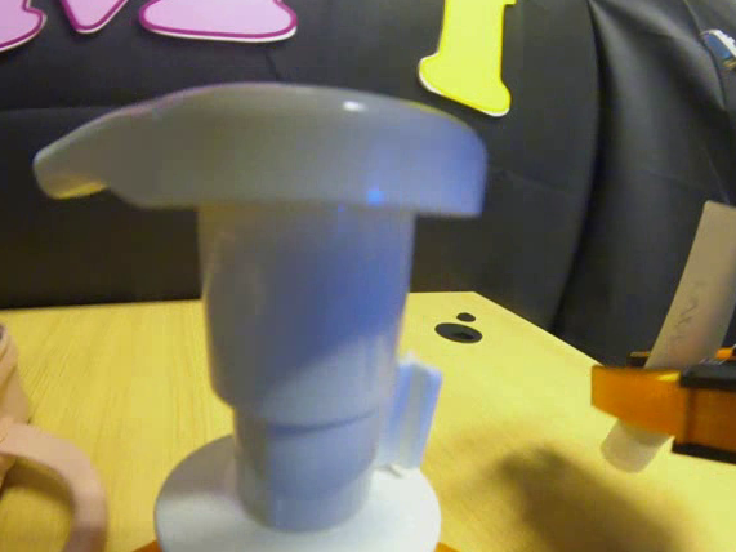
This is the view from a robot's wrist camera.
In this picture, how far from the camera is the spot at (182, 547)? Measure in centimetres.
5.4 centimetres
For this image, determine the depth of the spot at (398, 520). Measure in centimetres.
6.8 centimetres
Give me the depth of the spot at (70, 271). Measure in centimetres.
36.2 centimetres
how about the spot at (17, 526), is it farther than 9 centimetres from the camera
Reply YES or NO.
YES
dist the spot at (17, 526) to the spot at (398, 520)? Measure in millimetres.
205 millimetres
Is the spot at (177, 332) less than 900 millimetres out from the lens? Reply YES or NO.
YES
